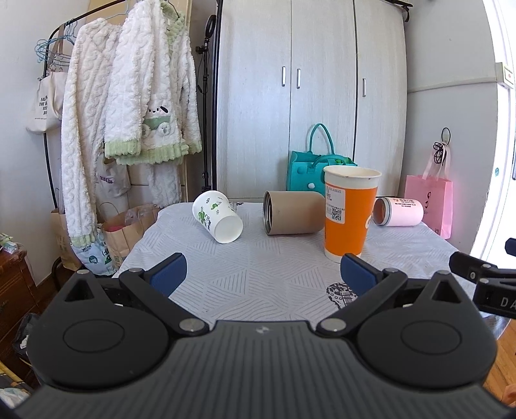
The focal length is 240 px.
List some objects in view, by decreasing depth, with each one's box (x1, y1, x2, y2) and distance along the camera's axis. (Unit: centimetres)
- white tote bag: [96, 154, 131, 198], 112.6 cm
- white wardrobe: [217, 0, 407, 200], 100.7 cm
- brown paper bag: [51, 209, 82, 271], 100.5 cm
- teal handbag: [287, 123, 357, 196], 96.8 cm
- brown paper bag: [102, 205, 160, 268], 89.9 cm
- pink paper bag: [404, 143, 453, 239], 86.2 cm
- white fluffy jacket: [105, 0, 201, 164], 70.6 cm
- white fluffy jacket: [61, 19, 121, 247], 64.1 cm
- pink cylindrical container: [373, 197, 423, 226], 44.2 cm
- brown cylindrical container: [263, 191, 325, 235], 38.8 cm
- white paper cup: [193, 190, 243, 244], 38.5 cm
- orange paper cup: [324, 165, 382, 263], 29.3 cm

